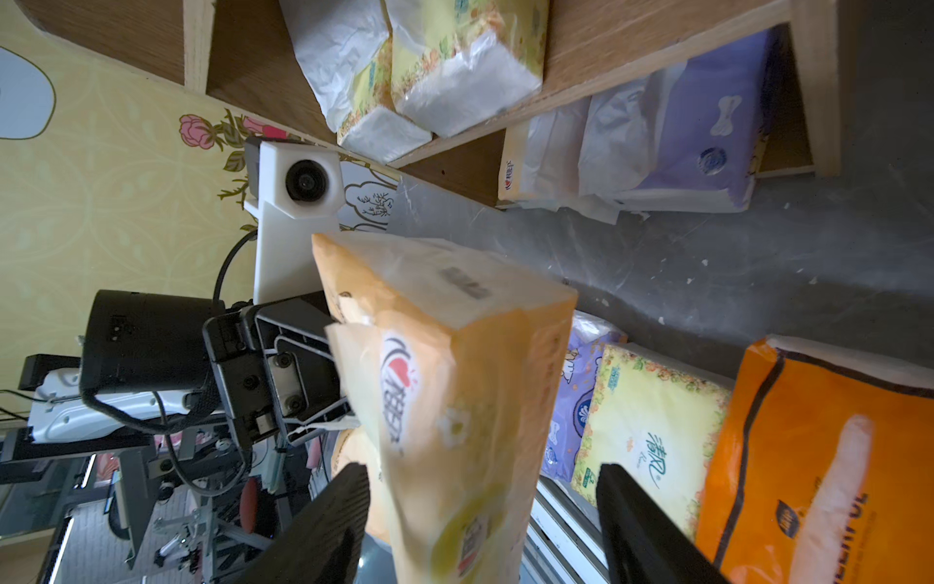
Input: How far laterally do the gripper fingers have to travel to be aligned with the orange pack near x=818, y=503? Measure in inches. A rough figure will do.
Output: 6 inches right to line up with the orange pack near x=818, y=503.
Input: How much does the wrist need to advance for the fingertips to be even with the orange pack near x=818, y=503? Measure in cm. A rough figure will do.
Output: Roughly 3 centimetres ahead of the tips.
